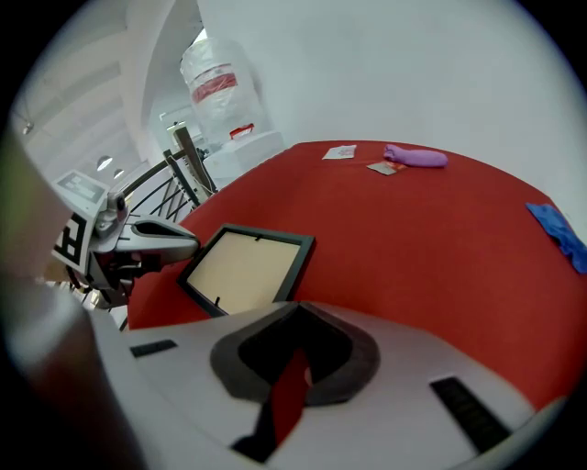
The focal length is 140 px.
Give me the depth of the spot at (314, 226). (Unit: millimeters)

The depth is 180 millimeters.

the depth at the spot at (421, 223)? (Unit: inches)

Around 5.5 inches.

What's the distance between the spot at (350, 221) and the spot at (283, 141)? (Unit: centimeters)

Around 62.3 centimeters.

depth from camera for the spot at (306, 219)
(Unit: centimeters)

It's roughly 19.2 centimeters from the lens.

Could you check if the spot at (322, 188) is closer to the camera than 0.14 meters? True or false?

False.

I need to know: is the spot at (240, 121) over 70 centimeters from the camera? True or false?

False.

